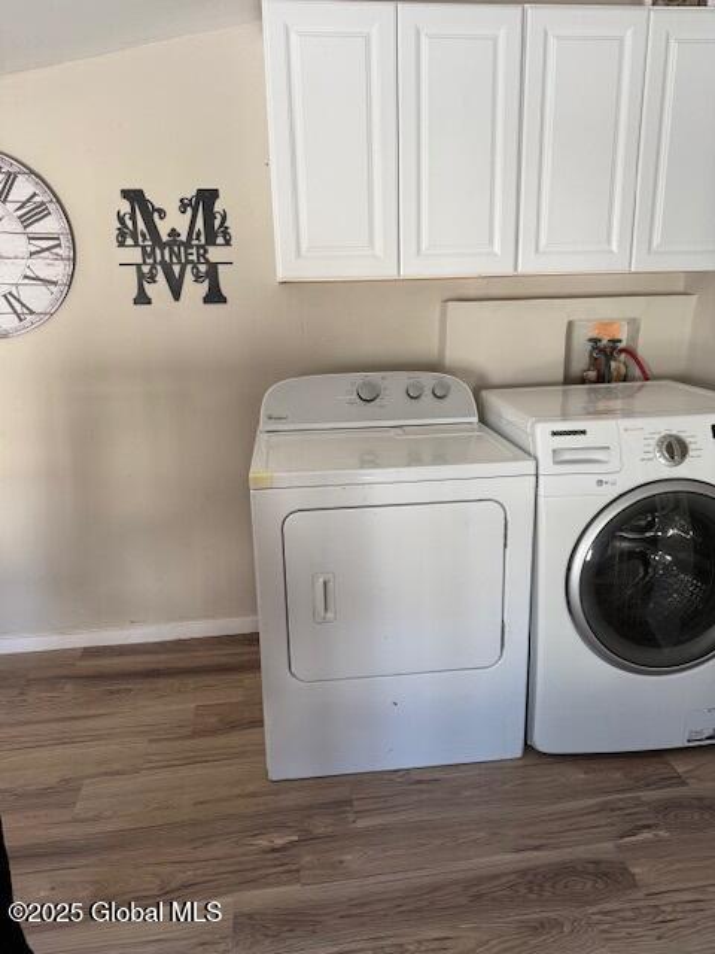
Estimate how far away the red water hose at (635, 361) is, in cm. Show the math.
Endpoints: (621, 346), (650, 379)
Physical size ≈ 15.8 cm
Apparent size = √((650 - 621)² + (379 - 346)²) = 44 px
Focal length ≈ 710 px
Distance = focal length · physical size / apparent size = 710 · 15.8 / 44 = 255.0 cm
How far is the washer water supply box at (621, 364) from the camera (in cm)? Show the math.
Endpoints: (564, 349), (637, 349)
Physical size ≈ 26.3 cm
Apparent size = 637 - 564 = 73 px
Distance = focal length · physical size / apparent size = 710 · 26.3 / 73 = 255.8 cm
